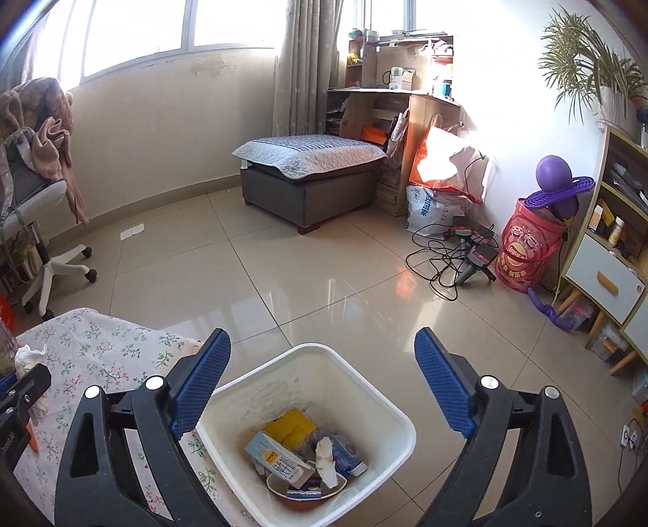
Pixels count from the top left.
How far into the scene is the spot at [311, 81], counting from the camera?
a) 103.9 in b) 51.6 in
b)
What's the camera depth reading for the spot at [432, 166]?
a) 20.5 in b) 42.3 in
b)
Give me the difference in range between the spot at [443, 73] and the spot at [123, 330], the first being farther.
a) 48.8 in b) 12.0 in c) 24.2 in d) 98.2 in
c)
Give the depth of the spot at [183, 145] relative to the camera.
a) 24.5 in b) 52.8 in
b)
Along the viewing direction, how far away is the spot at [293, 365]?
a) 13.7 in b) 64.1 in c) 29.6 in
a)
Need depth of the spot at [484, 202] from the camera.
a) 95.5 in b) 64.0 in c) 142.5 in d) 42.9 in
d)
How far are the spot at [443, 73] and the spot at [484, 202] from each other?
a) 226.1 in b) 59.1 in c) 30.2 in d) 115.6 in
c)
Checking: how far is the spot at [311, 81] from the spot at [293, 365]?
a) 21.5 in b) 12.3 in c) 65.2 in d) 37.4 in
c)
